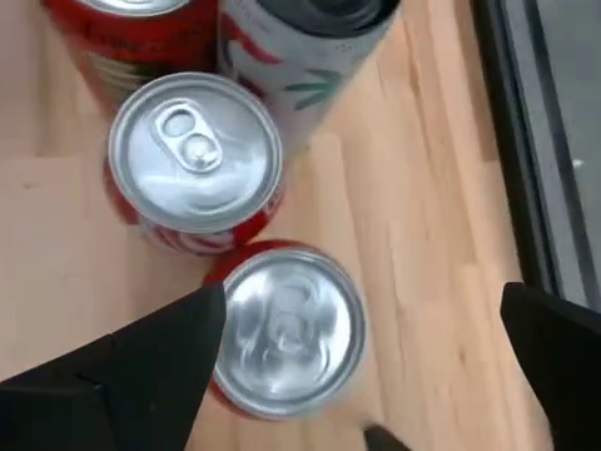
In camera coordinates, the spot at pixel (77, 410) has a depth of 56 mm.
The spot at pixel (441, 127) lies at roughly 308 mm from the camera.
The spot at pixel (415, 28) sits 317 mm from the camera.
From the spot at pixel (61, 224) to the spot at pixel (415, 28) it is 285 mm.
